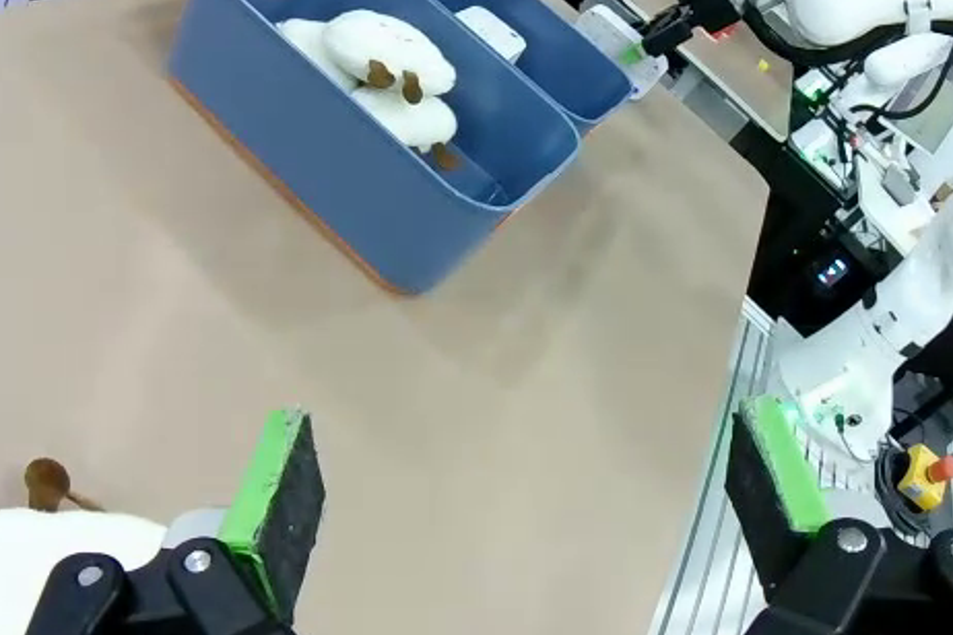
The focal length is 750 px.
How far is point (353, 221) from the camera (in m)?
0.46
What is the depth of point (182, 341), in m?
0.36
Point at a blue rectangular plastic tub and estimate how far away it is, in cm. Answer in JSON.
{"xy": [407, 217], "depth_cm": 44.0}
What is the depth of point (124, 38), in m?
0.48
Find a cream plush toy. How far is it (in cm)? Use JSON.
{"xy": [378, 48], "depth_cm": 51.0}
